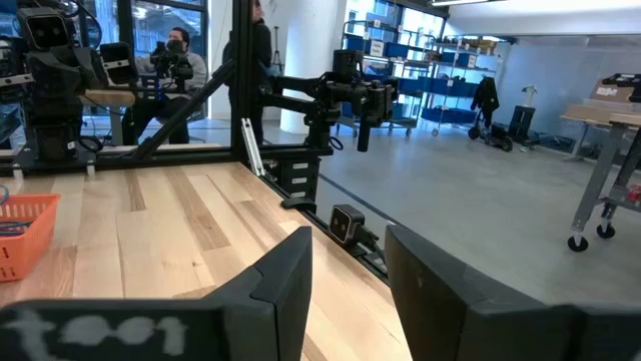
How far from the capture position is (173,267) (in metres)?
0.390

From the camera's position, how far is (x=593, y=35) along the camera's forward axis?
4062mm

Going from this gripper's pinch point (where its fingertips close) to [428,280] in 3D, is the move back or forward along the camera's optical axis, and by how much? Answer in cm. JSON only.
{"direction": "back", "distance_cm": 3.5}

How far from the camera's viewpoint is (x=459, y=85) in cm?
473.1

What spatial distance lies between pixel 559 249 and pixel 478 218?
57.1cm

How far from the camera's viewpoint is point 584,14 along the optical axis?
13.154ft

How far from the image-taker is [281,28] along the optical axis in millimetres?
3753

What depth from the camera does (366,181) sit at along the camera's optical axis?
10.350 ft

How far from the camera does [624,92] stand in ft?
7.659

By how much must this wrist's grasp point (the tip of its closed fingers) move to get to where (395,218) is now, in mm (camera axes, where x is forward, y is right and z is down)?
(2343, 537, 240)

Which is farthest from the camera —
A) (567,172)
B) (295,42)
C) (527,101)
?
(527,101)

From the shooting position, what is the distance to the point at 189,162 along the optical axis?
2.462ft

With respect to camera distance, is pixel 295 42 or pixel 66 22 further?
pixel 295 42

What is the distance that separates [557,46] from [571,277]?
377.2 cm

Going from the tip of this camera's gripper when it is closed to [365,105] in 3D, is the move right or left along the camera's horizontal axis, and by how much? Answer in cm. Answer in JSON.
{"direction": "right", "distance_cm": 9.7}

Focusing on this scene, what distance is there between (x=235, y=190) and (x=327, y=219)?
0.639 feet

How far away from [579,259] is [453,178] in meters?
1.503

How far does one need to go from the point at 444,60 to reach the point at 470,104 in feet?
2.580

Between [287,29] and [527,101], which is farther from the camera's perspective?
[527,101]

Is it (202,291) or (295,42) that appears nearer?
(202,291)

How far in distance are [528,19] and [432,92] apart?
4.990ft

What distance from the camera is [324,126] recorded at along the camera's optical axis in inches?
35.97

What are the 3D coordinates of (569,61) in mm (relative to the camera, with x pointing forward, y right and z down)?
(4271, 3288, -1625)

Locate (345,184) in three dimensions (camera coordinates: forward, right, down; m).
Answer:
(3.007, 0.207, 0.003)

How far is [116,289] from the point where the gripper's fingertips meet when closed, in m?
0.343

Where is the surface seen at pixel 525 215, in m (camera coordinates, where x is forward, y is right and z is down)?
(2.765, 1.741, 0.269)

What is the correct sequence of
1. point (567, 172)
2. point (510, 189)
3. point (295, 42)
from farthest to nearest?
point (567, 172) → point (295, 42) → point (510, 189)
